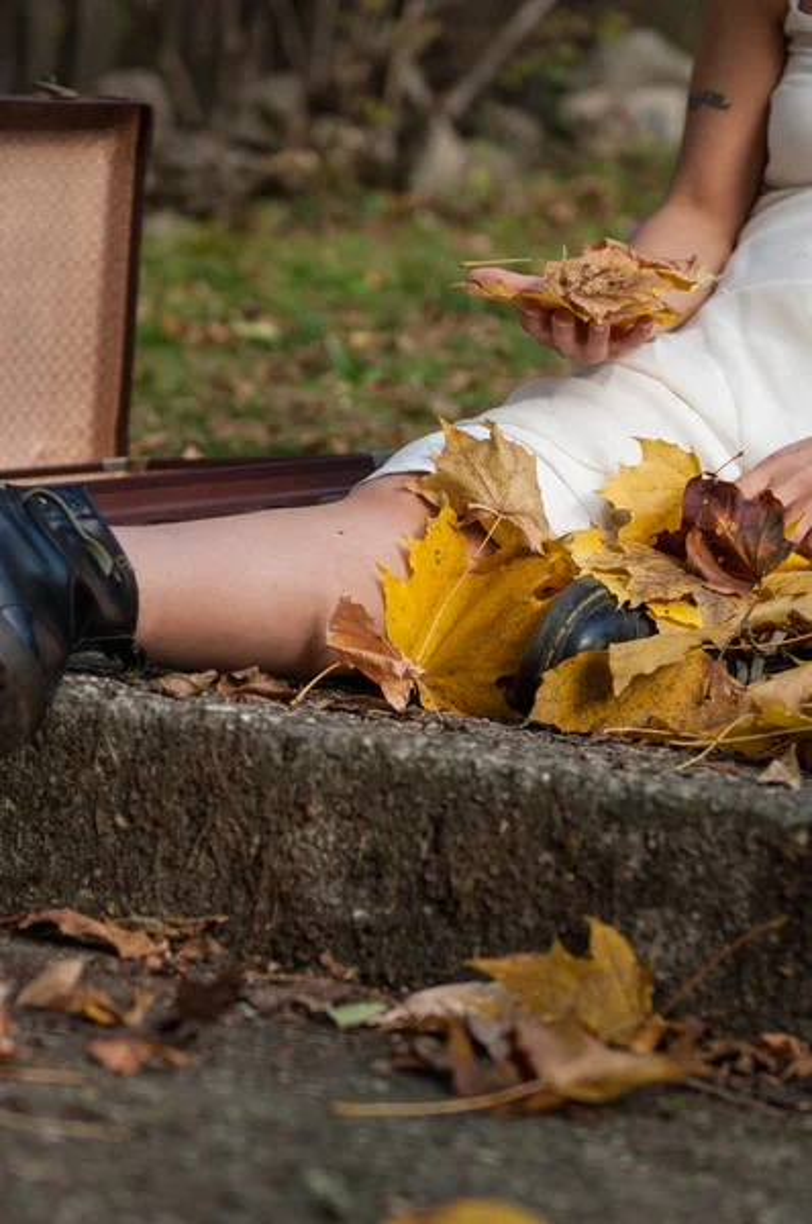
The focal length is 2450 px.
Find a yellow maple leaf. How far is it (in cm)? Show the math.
Position in the image: (464, 619)
Edges: (449, 506), (472, 715)
Apparent span = √((472 − 449)² + (715 − 506)²) = 210 px
Physical span ≈ 16.9 cm
Depth = focal length × physical span / apparent span = 2450 × 16.9 / 210 = 197.2 cm
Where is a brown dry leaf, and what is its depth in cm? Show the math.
Position in the image: (600, 284)
Edges: (464, 286), (713, 282)
Apparent span = √((713 − 464)² + (286 − 282)²) = 249 px
Physical span ≈ 21.1 cm
Depth = focal length × physical span / apparent span = 2450 × 21.1 / 249 = 207.6 cm
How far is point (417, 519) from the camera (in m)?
2.06
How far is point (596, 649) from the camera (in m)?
1.89
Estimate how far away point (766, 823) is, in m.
1.70
